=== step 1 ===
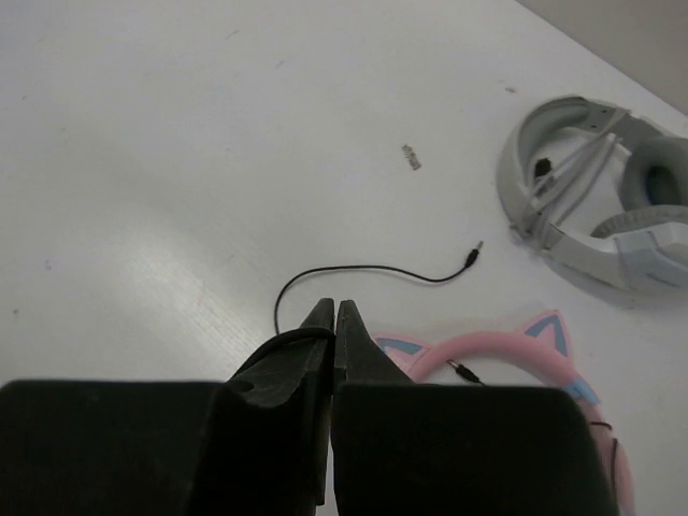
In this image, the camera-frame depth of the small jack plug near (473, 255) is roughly 393 mm.
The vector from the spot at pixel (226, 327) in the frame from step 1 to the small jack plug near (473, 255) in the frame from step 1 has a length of 228 mm.
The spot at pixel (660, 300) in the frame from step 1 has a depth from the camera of 411 mm.
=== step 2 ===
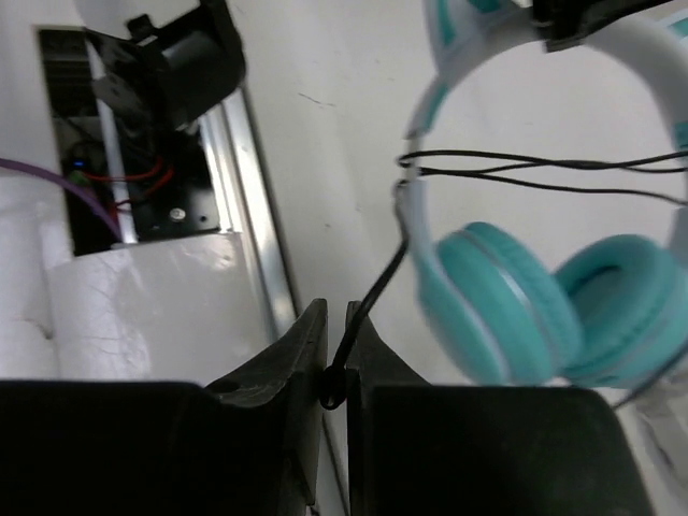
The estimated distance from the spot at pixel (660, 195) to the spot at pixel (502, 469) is 786 mm.
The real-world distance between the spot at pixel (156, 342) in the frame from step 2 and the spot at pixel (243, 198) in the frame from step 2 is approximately 146 mm.
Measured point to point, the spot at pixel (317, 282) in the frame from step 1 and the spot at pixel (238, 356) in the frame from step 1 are 88 mm apart.
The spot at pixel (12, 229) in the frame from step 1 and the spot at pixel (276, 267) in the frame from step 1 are 216 mm apart.
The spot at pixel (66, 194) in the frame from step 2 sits 336 mm from the camera.
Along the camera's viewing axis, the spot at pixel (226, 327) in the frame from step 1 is 336 mm out.
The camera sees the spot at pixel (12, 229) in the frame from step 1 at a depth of 339 mm.
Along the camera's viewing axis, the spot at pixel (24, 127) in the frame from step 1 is 374 mm out.
